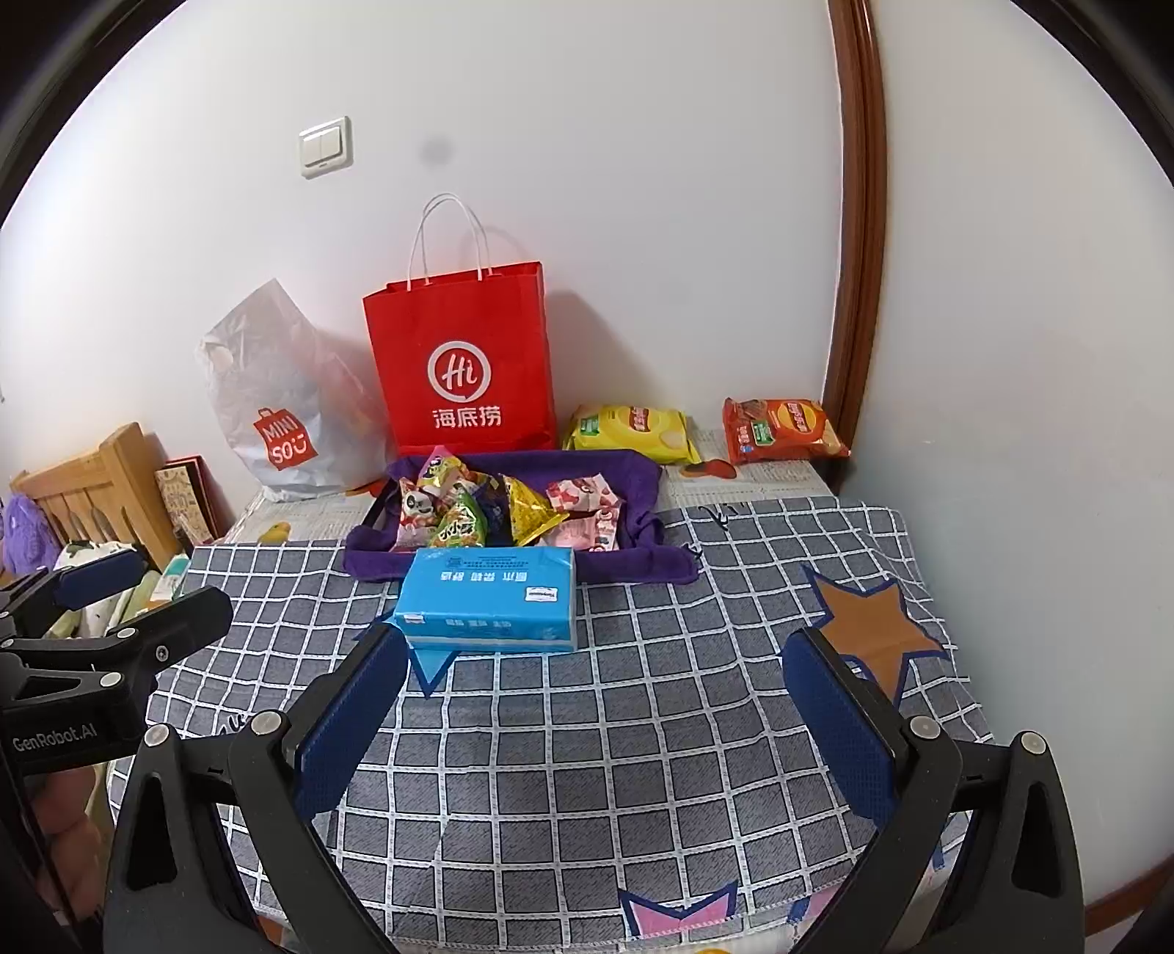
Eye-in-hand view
1. The white plastic bag seen at (295,415) is how far from the red paper bag seen at (462,352)? Roughly is fine.
249 mm.
2. What would you say the width of the blue tissue pack seen at (462,597) is? Roughly is fine.
96 mm.
3. Judging from the image, how far is the orange chip bag seen at (792,428) from the blue tissue pack seen at (462,597)? Roughly is fine.
529 mm.
4. camera to the blue tissue pack seen at (462,597) distance pls
Roughly is fine.
365 mm.
